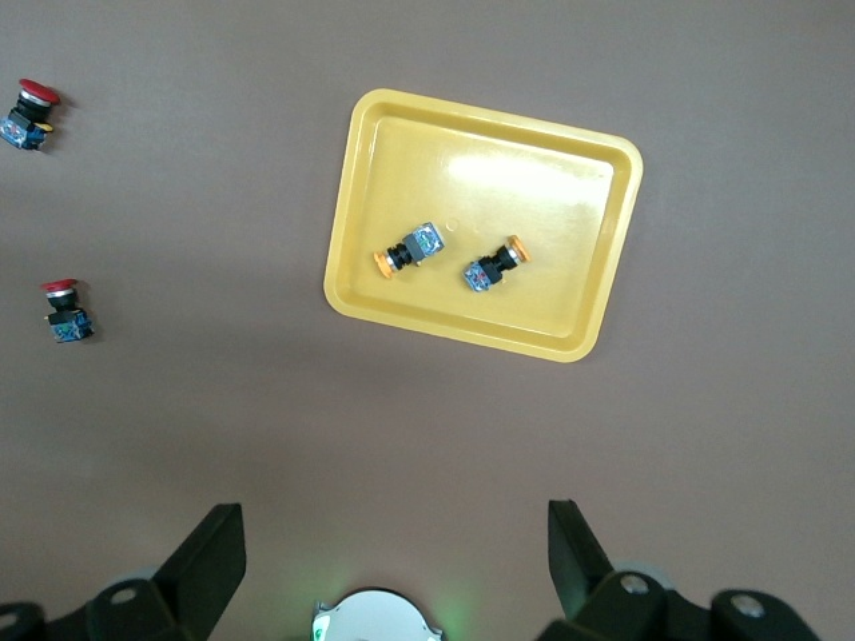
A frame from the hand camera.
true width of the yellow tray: 33 cm.
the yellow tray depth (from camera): 61 cm.
